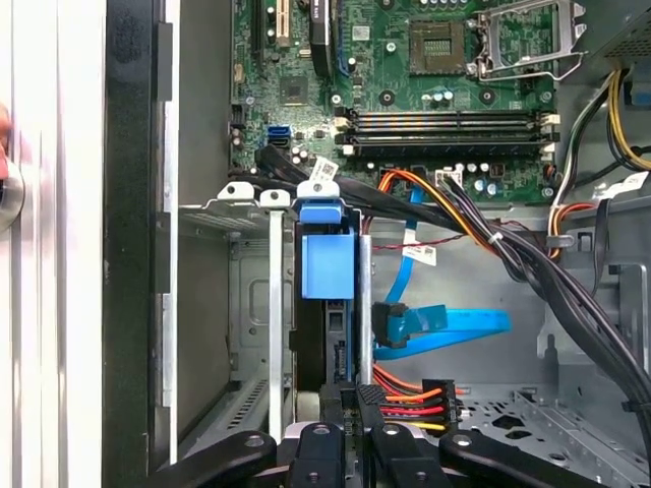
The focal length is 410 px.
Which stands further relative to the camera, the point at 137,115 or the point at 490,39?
the point at 490,39

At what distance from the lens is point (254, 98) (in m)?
0.310

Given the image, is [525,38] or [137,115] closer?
[137,115]

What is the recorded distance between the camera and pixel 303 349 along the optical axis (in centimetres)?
16.9

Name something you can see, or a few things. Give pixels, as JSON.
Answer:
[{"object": "blue cable", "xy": [448, 325]}, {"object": "disk wire", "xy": [407, 402]}]

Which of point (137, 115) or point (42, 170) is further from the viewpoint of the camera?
point (42, 170)

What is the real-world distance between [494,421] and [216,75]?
0.299 metres

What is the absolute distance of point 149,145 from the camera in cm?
15.3

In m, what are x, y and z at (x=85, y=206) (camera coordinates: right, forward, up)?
(-0.200, 0.338, 0.035)

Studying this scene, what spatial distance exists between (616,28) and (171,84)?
0.263 m

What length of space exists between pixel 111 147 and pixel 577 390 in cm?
31.6

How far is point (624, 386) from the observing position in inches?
7.33

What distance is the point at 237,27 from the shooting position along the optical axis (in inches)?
12.34

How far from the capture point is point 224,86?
0.961 ft

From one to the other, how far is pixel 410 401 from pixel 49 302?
31.7cm

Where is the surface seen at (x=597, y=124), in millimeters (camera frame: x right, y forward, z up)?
(209, 304, 94)

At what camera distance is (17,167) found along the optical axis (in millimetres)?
338

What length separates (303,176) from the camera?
0.244m
